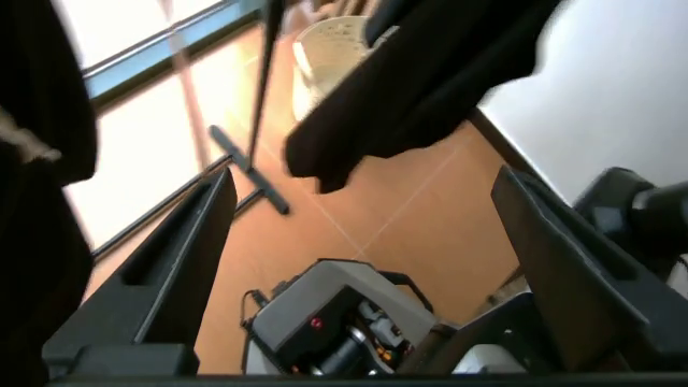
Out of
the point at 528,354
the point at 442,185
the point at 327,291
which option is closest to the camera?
the point at 528,354

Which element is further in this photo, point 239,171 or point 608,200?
point 239,171

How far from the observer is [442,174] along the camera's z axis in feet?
4.621

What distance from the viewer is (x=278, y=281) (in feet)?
3.804

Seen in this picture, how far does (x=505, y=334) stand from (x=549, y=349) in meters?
0.051

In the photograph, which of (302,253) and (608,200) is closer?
(608,200)

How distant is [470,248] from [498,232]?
0.159 metres

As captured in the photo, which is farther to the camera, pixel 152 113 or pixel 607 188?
pixel 152 113

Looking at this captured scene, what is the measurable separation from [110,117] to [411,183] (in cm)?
106.4

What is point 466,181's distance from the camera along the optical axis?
1.433 meters

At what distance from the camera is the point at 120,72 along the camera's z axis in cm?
114.9

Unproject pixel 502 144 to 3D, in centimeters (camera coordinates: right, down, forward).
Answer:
(66.7, -19.5, 143.1)

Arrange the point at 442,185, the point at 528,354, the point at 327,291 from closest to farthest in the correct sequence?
1. the point at 528,354
2. the point at 327,291
3. the point at 442,185

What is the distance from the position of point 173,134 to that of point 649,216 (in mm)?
1222

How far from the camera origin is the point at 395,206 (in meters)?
1.325

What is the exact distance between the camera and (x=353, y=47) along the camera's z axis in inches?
48.49

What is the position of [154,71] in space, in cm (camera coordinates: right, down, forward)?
(-63.4, -41.4, 120.0)

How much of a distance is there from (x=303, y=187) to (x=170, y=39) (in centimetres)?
69.4

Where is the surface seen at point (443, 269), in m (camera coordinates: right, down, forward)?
(0.394, 0.292, 1.330)

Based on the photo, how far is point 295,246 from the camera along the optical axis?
119.6cm

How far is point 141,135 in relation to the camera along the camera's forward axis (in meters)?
1.148

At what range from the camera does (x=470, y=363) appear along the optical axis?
36.2cm

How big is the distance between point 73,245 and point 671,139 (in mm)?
1445
